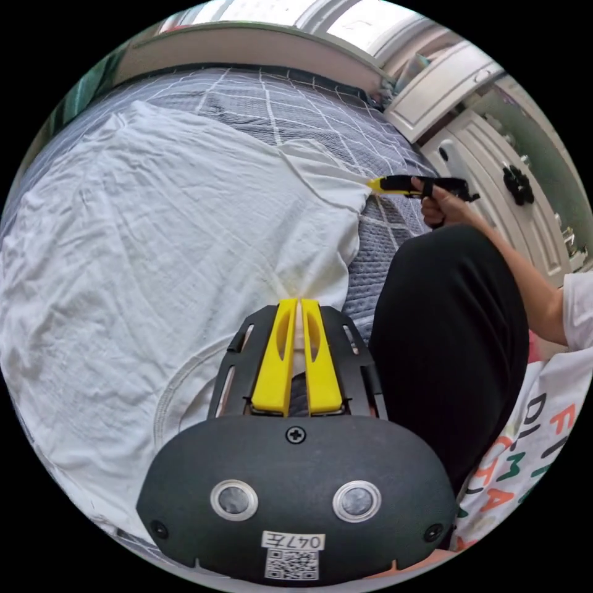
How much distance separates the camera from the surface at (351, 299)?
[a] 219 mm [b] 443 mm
[a] 219 mm

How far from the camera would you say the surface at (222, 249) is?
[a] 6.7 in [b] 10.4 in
[a] 6.7 in

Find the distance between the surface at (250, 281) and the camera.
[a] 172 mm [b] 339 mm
[a] 172 mm

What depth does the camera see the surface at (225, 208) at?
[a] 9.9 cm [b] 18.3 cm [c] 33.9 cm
[b] 18.3 cm

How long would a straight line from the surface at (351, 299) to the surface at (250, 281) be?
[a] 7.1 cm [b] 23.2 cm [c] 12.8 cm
[c] 12.8 cm

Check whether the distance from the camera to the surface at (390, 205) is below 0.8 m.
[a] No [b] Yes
[b] Yes

